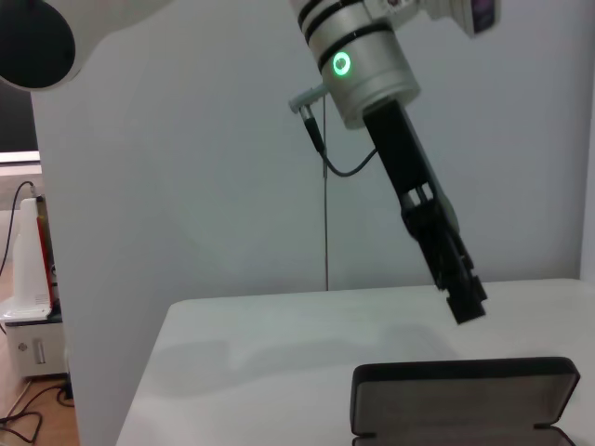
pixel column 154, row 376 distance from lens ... 0.569 m
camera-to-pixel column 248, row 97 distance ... 0.769 m
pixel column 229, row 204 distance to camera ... 0.798 m
